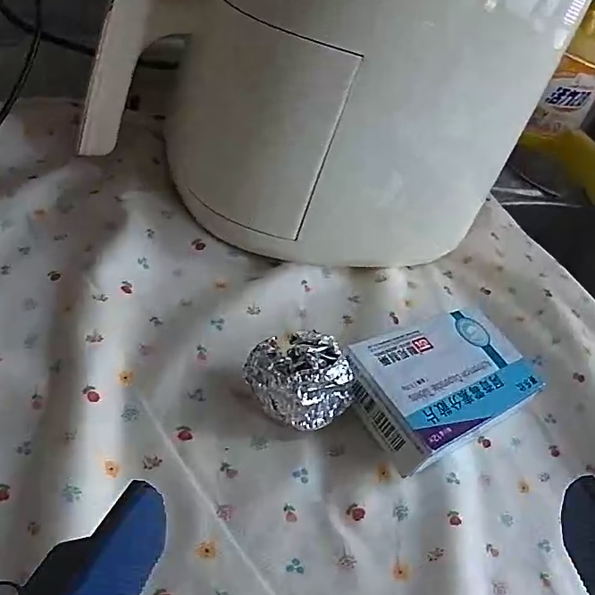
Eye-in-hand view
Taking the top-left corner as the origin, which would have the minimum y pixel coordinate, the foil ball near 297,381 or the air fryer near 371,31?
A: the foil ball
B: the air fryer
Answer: B: the air fryer
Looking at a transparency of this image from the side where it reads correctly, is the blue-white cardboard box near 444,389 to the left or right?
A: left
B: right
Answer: B: right
